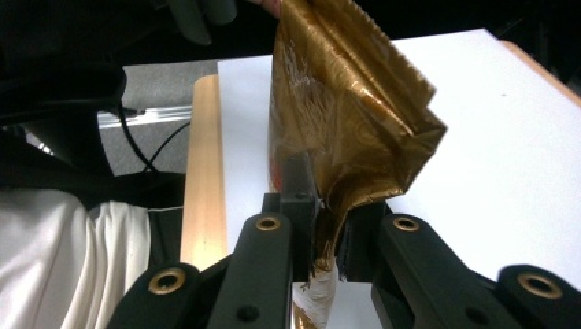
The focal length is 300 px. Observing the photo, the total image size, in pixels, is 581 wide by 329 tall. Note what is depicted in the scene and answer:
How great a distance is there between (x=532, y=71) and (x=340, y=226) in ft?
1.837

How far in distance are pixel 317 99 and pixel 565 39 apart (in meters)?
1.637

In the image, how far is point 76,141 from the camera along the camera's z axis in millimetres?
449

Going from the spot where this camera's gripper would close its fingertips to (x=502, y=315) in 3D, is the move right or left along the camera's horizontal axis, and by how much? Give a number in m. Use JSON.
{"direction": "right", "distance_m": 0.025}

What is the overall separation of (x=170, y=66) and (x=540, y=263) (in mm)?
1746

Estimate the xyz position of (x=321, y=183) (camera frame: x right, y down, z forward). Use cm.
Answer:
(0.9, 0.6, 8.8)

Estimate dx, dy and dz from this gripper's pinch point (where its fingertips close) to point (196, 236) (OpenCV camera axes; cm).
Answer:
(-11.5, 7.6, 22.5)

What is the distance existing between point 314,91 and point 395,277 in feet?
0.178

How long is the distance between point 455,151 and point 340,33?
35.5 cm

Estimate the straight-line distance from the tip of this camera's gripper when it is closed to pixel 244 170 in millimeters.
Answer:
266

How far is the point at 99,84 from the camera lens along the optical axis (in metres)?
0.401

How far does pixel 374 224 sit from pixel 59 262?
37.1cm

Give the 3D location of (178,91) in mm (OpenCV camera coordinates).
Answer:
(-560, -368, 1498)

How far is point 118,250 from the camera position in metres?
0.340

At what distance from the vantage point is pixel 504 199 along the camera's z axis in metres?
0.328

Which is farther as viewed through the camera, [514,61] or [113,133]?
[113,133]

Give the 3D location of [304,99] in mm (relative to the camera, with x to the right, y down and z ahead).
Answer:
(5, -20, 94)

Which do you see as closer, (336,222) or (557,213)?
(336,222)

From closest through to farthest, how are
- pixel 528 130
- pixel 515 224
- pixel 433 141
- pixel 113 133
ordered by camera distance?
pixel 433 141
pixel 515 224
pixel 528 130
pixel 113 133

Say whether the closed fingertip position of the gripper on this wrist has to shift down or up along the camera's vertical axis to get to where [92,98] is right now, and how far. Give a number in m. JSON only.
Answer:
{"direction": "up", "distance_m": 0.093}

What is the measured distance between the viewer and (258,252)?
0.063m

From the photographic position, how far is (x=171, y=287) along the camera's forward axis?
5.7 cm

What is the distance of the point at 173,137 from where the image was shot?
1.307 m

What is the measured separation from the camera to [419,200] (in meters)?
0.332

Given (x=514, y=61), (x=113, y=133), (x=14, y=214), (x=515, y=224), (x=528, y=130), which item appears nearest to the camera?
(x=515, y=224)

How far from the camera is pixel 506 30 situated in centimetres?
127.5

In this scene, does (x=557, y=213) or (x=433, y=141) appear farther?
(x=557, y=213)
